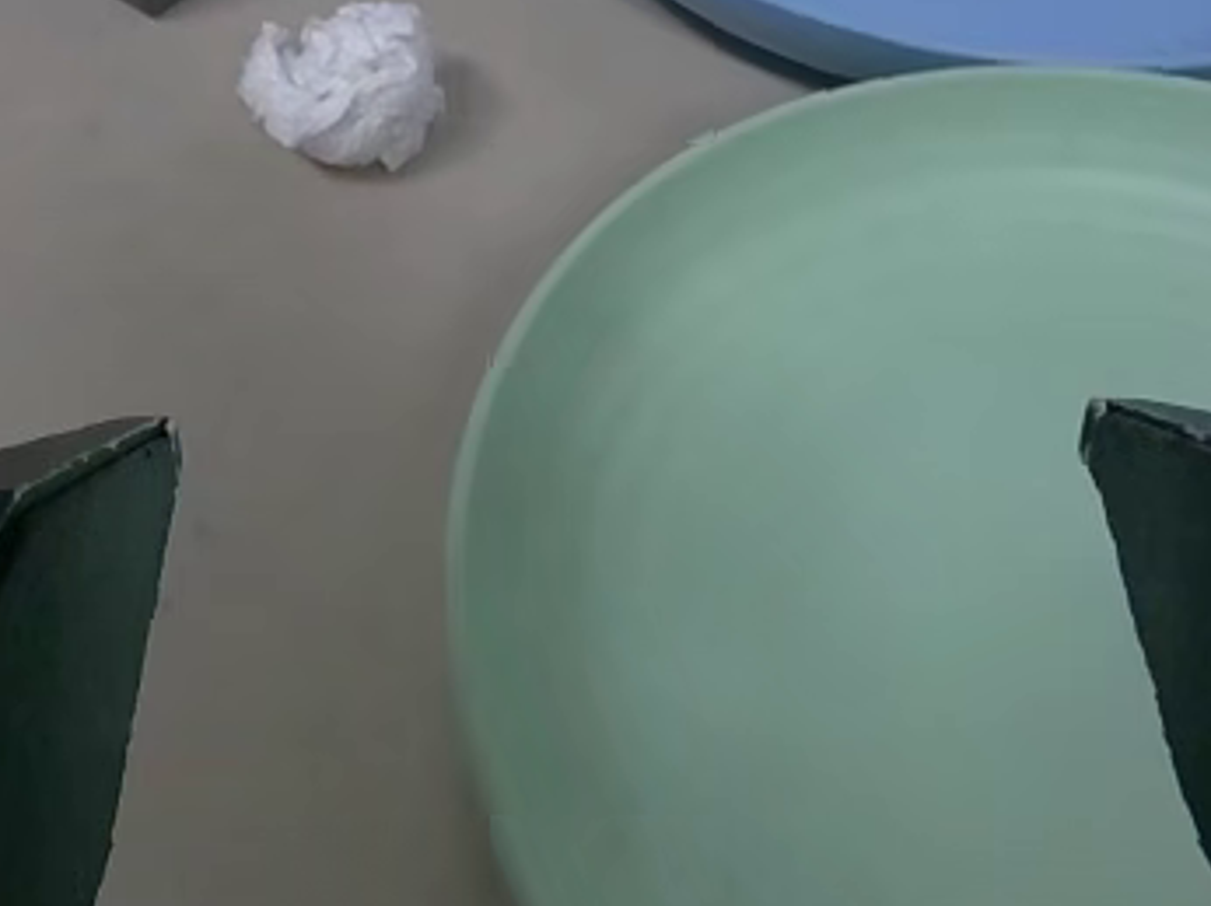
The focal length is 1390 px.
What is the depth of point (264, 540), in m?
0.20
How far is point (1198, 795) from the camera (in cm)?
8.6
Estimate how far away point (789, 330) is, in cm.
21.8
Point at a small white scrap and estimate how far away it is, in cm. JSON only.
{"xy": [344, 92], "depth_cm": 23.4}
